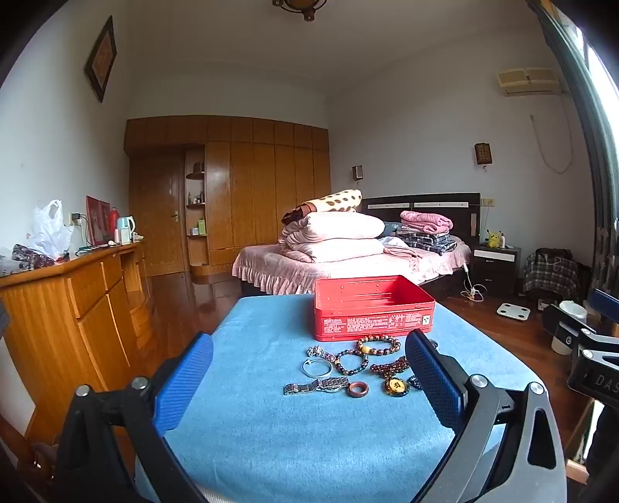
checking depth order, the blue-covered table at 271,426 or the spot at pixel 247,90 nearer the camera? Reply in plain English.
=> It looks like the blue-covered table at 271,426 is nearer.
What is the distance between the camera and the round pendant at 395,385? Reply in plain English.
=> That's 29 cm.
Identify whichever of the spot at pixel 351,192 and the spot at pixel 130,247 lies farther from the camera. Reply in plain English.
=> I'd go with the spot at pixel 351,192.
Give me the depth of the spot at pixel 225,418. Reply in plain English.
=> I'd say 24 cm.
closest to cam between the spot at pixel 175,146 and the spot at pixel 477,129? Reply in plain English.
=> Looks like the spot at pixel 477,129.
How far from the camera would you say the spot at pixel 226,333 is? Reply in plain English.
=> That's 49 cm.
